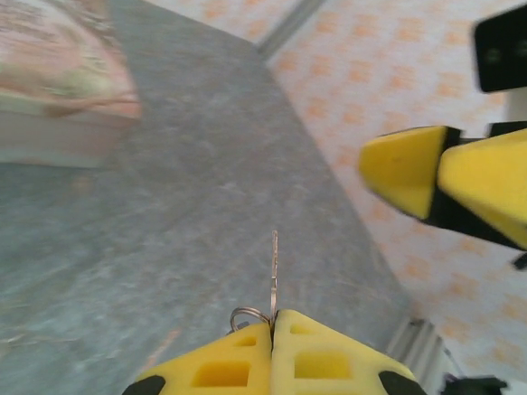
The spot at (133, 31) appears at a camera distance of 53.6 centimeters.
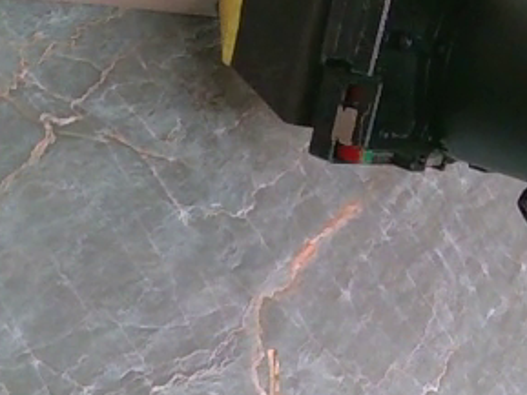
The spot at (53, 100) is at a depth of 23.3 centimeters.
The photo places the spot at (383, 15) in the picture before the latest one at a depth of 73.2 centimeters.
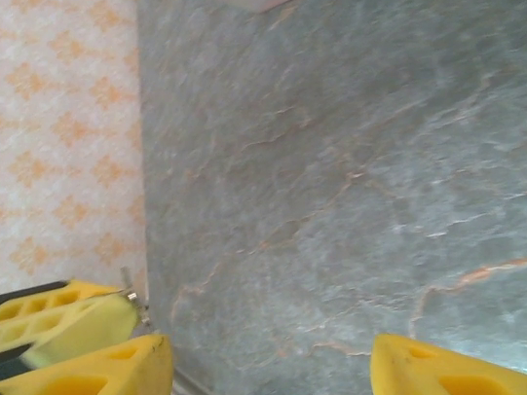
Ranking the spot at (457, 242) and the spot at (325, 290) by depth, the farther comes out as the spot at (325, 290).
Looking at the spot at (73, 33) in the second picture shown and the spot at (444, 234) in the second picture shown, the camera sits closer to the spot at (73, 33) in the second picture shown.
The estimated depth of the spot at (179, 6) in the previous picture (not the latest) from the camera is 26.7 centimeters.
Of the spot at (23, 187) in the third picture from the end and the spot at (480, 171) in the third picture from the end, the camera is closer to the spot at (480, 171) in the third picture from the end.
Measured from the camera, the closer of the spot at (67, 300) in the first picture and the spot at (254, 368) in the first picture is the spot at (254, 368) in the first picture.
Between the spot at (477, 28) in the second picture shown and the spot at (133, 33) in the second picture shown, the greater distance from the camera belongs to the spot at (133, 33) in the second picture shown.
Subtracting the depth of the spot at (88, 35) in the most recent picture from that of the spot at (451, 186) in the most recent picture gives -47.3 centimeters.
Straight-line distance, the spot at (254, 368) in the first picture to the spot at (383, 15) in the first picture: 82.0 centimeters.
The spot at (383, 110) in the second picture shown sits 18.9 centimeters from the camera.
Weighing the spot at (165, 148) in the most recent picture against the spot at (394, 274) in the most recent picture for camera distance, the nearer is the spot at (394, 274) in the most recent picture.
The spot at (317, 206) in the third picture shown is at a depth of 30.4 centimeters.
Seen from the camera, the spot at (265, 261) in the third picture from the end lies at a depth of 47.2 centimeters.
